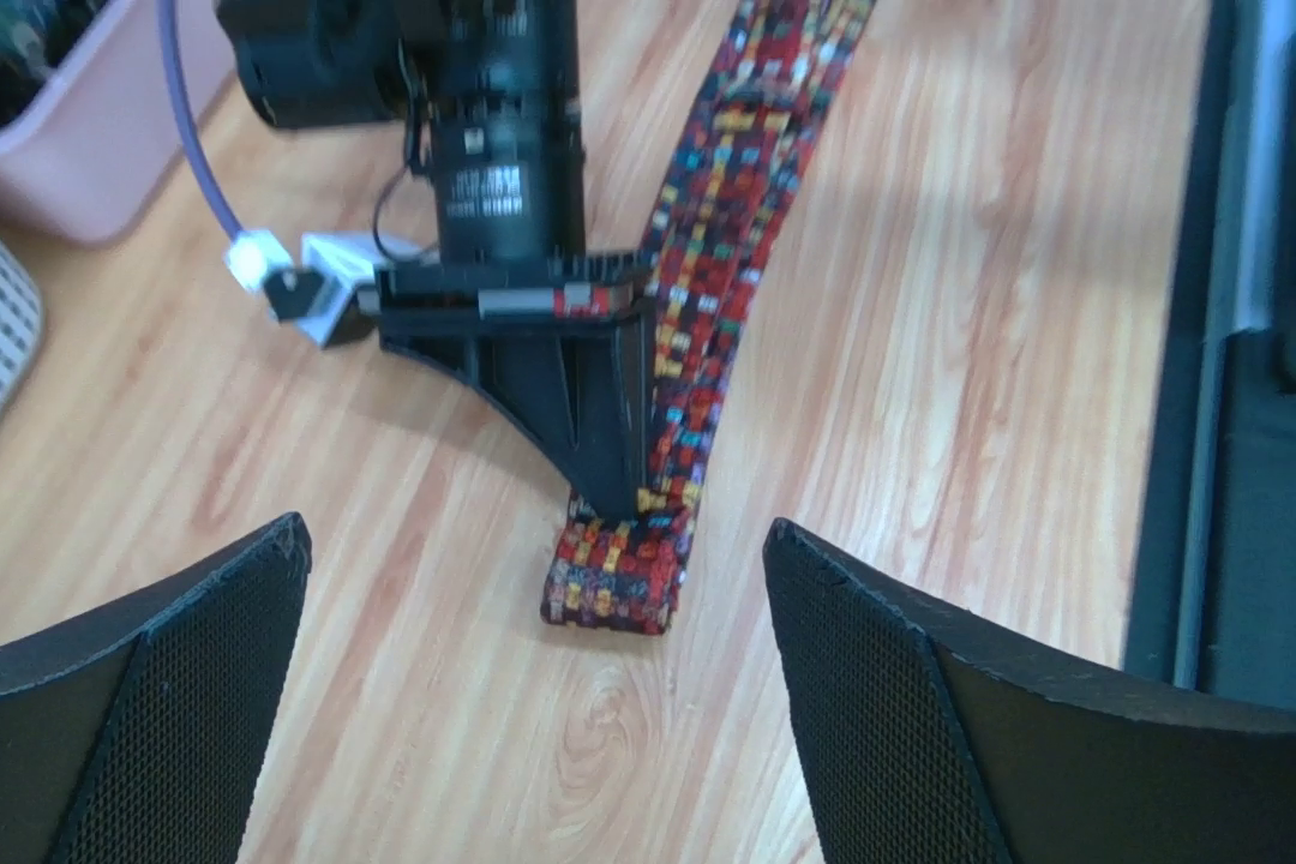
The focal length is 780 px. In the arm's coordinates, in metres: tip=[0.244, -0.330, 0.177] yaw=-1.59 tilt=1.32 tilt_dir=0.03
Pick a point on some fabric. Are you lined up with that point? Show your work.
Fabric: at (792, 40)
Spot straight below the gripper: (610, 673)
Offset right in the image ≈ 0.102 m
Offset up in the image ≈ 0.300 m
Image right, in the arm's axes = (cos(yaw), sin(yaw)) = (cos(-1.59), sin(-1.59)) = (-0.019, -1.000)
Image up, in the arm's axes = (-sin(yaw), cos(yaw)) = (1.000, -0.019)
Move = offset right · image right + offset up · image up = 0.102 · (-0.019, -1.000) + 0.300 · (1.000, -0.019) = (0.298, -0.108) m
Target = tip + move = (0.244, -0.330) + (0.298, -0.108) = (0.542, -0.438) m
Length of the move = √(0.298² + (-0.108)²) = 0.317 m
Lined up (within 0.02 m)? 0.317 ≥ 0.02, so no
